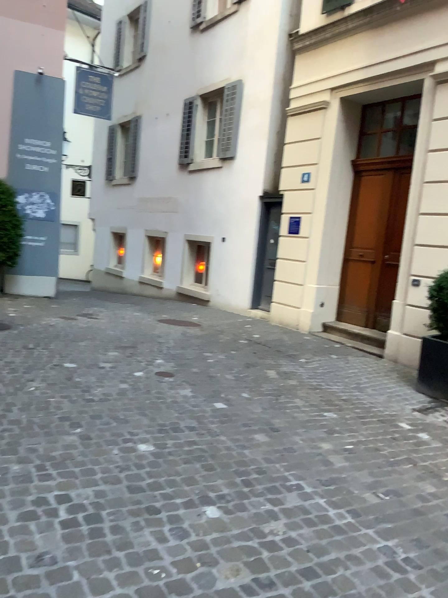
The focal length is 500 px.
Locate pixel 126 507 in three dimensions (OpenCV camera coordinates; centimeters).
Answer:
(-46, 101, 233)

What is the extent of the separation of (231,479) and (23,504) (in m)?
1.11

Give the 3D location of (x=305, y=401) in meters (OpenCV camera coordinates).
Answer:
(0.73, 0.97, 4.40)

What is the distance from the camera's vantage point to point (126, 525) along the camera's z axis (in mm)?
2195

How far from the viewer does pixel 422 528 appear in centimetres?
258

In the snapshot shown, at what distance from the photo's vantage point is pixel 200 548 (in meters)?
2.12

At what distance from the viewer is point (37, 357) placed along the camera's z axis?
14.5 ft

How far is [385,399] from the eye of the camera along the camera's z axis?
15.6 feet

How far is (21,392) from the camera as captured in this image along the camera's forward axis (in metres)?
3.52

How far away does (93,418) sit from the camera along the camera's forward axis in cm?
329

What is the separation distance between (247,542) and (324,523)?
0.48 metres

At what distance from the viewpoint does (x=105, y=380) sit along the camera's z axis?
13.6 ft

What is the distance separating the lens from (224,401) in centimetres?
413

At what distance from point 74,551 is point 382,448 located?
2406mm

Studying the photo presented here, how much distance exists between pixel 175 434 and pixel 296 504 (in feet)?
3.16

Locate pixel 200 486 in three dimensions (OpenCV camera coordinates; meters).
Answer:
(-0.12, 1.03, 2.66)
